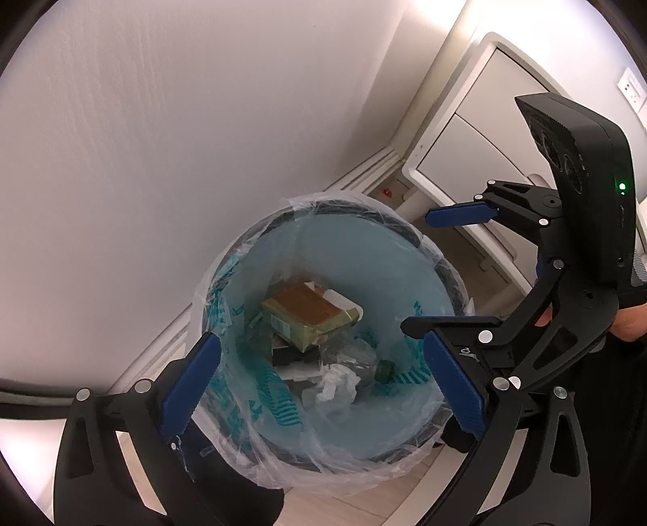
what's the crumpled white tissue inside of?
the lined trash bin

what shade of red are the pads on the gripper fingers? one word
Blue

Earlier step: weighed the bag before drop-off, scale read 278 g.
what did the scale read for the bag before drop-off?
278 g

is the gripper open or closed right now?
The gripper is open.

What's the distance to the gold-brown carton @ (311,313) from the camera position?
about 296mm

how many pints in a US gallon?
There are 8 US pints in a US gallon.

